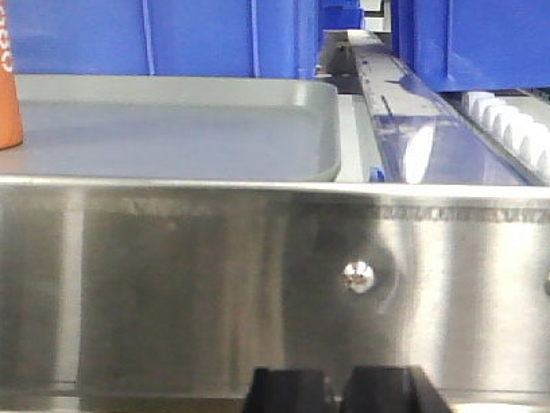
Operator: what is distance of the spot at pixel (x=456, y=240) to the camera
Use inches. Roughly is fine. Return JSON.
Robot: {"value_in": 7}
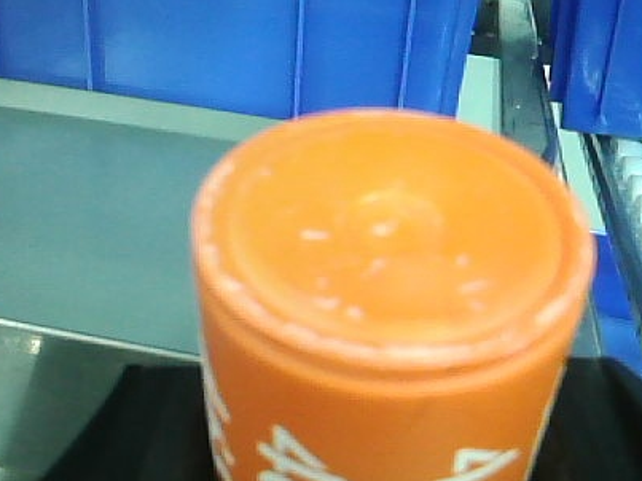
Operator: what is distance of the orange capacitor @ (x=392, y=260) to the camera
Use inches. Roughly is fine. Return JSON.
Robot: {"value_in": 3}
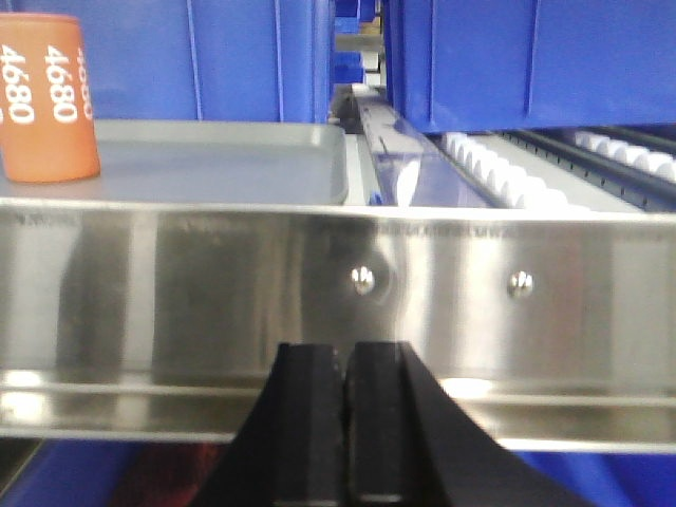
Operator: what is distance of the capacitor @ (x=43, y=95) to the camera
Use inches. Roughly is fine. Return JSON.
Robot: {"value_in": 10}
